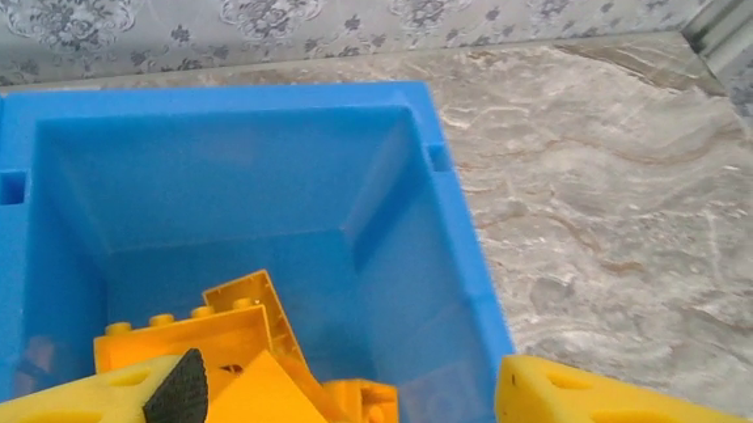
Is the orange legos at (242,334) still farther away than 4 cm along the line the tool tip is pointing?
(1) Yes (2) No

1

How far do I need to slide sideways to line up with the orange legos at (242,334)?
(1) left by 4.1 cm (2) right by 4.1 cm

1

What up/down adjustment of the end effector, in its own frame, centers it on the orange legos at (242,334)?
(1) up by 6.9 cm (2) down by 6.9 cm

2

